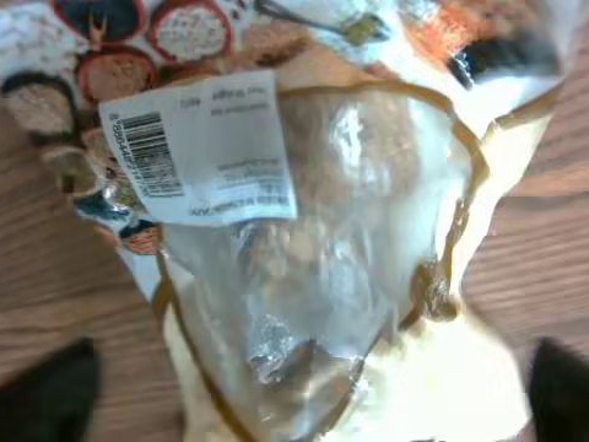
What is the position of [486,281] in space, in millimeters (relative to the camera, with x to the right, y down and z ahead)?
(79, 25, 165)

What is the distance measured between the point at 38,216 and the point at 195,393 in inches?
3.73

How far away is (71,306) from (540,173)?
187 mm

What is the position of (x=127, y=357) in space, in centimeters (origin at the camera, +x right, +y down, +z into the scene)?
(-7.1, 5.8, 16.7)

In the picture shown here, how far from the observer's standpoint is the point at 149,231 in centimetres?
13.5

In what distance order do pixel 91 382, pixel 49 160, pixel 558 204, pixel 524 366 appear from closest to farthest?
pixel 91 382
pixel 49 160
pixel 558 204
pixel 524 366

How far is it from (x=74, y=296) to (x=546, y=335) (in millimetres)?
202

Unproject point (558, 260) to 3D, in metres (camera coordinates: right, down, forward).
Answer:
(0.108, 0.016, 0.163)

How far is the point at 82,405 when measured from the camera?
9.0 centimetres

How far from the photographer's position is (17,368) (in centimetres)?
16.6

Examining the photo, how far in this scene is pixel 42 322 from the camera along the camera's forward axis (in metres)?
0.157

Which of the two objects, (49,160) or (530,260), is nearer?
(49,160)

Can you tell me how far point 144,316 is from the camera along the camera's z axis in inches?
6.28

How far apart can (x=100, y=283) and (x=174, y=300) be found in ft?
0.104

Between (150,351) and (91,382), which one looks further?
(150,351)

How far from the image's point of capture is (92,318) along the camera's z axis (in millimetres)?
158

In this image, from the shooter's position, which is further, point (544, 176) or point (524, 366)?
point (524, 366)

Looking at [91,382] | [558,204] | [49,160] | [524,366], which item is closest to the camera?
[91,382]

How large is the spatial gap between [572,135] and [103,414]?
0.733ft

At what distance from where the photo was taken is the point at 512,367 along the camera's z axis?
0.589 ft

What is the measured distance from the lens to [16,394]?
0.069 m

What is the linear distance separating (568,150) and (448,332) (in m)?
0.082

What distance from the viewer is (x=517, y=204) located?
0.499ft
